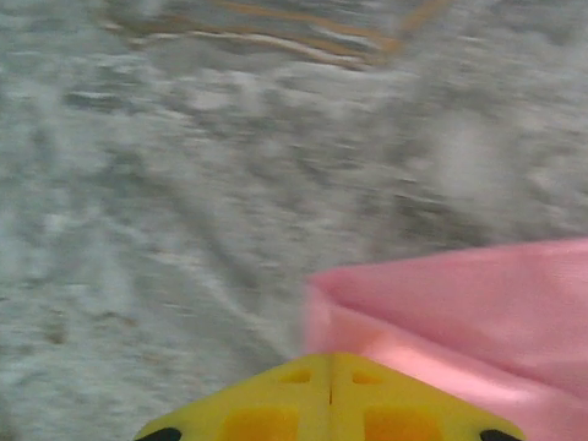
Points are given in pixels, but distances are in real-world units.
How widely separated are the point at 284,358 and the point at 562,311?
5.9 centimetres

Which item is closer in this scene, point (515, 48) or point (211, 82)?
point (515, 48)

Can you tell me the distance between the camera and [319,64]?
10.4 centimetres

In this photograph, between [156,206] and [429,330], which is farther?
[156,206]

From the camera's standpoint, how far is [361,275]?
0.10 m

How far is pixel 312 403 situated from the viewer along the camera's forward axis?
7.1 cm

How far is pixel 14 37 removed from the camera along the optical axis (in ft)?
0.42

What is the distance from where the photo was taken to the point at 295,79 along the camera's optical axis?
10.6 centimetres

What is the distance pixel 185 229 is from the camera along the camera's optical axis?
4.57 inches

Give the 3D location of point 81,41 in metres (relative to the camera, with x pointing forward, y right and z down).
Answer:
(0.123, -0.054, -0.046)

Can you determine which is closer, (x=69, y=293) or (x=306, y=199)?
(x=306, y=199)

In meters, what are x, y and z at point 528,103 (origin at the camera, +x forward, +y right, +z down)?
(0.091, 0.047, -0.023)

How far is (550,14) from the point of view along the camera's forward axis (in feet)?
0.29

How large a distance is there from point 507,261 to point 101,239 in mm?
96

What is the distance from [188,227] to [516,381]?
0.259 ft

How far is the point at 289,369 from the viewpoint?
0.08 m

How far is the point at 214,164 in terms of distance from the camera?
0.371ft

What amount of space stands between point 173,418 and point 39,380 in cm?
8.2

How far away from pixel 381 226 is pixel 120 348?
0.237ft

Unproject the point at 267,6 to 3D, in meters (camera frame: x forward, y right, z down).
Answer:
(0.107, -0.006, -0.048)

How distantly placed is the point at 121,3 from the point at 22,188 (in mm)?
55
